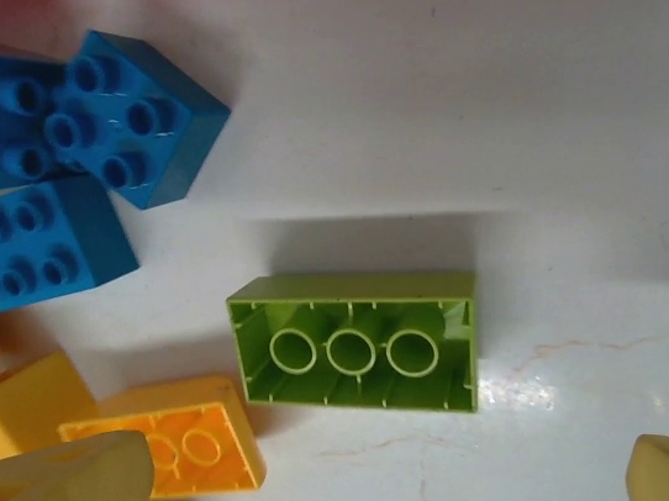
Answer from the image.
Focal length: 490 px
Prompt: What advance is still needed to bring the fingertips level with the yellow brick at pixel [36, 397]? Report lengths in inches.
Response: 2 inches

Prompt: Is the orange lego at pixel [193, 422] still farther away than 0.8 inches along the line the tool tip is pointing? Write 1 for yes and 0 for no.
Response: 1

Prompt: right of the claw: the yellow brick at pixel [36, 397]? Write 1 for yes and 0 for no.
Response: 0

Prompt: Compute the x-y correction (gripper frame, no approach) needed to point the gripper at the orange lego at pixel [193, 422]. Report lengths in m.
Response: left 0.06 metres / down 0.03 metres

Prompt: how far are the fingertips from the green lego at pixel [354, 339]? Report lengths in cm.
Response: 4 centimetres

